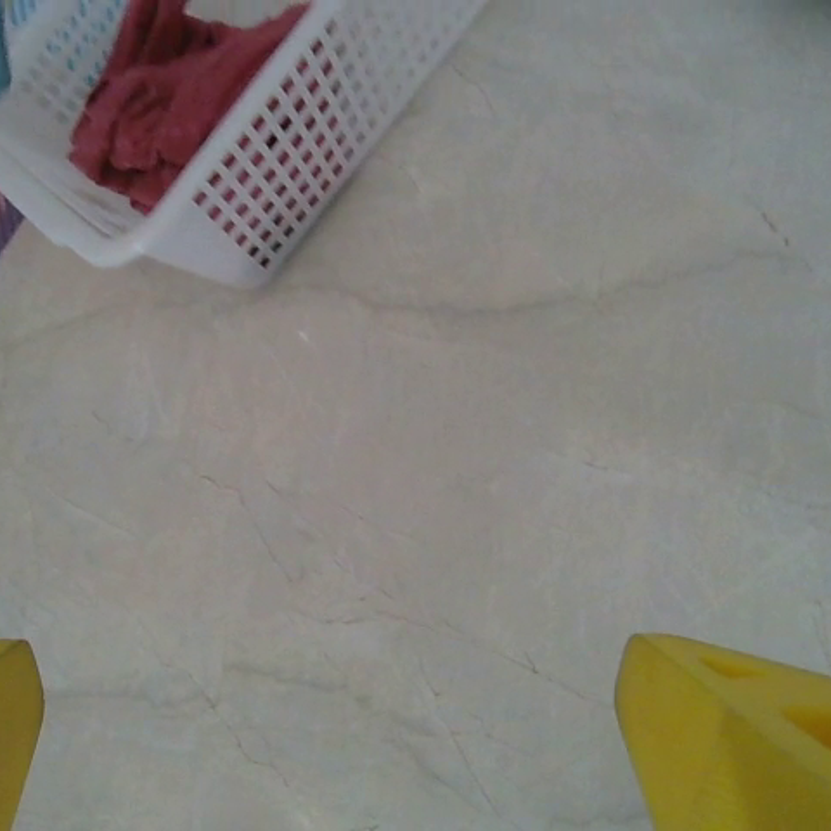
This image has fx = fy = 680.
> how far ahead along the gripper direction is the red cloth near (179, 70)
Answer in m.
Along where the gripper points, the separation between its tips and the red cloth near (179, 70) is 0.406 meters.
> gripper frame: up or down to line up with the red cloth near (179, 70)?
For pointing at the red cloth near (179, 70), the required vertical shift in the end effector's frame is up.
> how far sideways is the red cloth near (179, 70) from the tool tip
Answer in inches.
The sideways correction needed to align the end effector with the red cloth near (179, 70) is 3.5 inches left.
